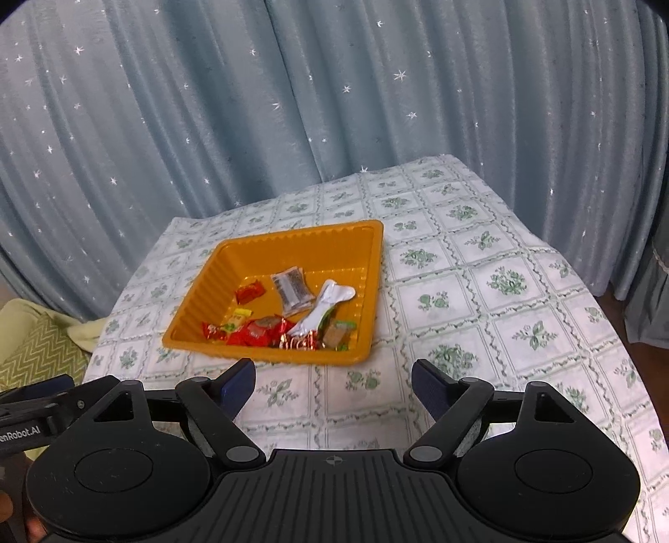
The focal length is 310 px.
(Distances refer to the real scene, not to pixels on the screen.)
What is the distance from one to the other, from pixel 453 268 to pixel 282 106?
519mm

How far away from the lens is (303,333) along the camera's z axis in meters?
0.37

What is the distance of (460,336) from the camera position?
331mm

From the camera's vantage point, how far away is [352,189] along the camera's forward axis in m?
0.67

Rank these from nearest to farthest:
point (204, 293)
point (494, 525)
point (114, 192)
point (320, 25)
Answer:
point (494, 525), point (204, 293), point (320, 25), point (114, 192)

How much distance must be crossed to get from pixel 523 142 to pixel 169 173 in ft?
3.24

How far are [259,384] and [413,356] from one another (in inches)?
7.32

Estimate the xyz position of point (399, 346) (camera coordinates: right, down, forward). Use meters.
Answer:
(0.075, 0.066, 0.348)

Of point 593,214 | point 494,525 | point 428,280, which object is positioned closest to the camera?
point 494,525

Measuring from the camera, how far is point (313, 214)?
619 millimetres

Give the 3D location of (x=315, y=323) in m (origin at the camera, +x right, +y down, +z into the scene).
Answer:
(-0.021, 0.042, 0.375)

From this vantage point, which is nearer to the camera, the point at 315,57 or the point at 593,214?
the point at 315,57

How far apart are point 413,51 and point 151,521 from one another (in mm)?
776

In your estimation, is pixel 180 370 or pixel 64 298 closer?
pixel 180 370

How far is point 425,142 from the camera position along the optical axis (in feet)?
2.25

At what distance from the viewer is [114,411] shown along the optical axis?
0.224 ft

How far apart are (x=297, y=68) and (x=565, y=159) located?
83.3cm

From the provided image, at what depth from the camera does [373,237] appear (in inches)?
15.52

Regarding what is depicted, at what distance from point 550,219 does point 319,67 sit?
0.77m

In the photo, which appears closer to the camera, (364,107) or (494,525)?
(494,525)

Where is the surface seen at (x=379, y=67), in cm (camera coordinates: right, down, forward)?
(10.6, -50.6, 58.0)

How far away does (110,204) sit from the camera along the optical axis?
2.490ft

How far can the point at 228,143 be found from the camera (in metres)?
0.73
